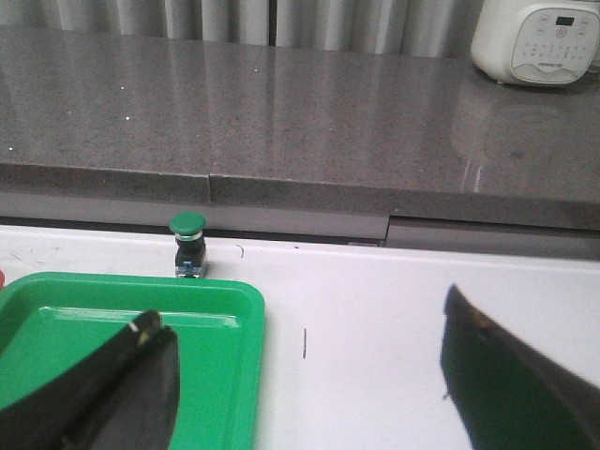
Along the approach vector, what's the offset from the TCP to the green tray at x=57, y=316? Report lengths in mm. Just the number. 310
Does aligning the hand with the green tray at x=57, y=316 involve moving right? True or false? false
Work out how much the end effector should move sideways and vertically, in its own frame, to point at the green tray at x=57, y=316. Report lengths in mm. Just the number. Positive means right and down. [-250, 194]
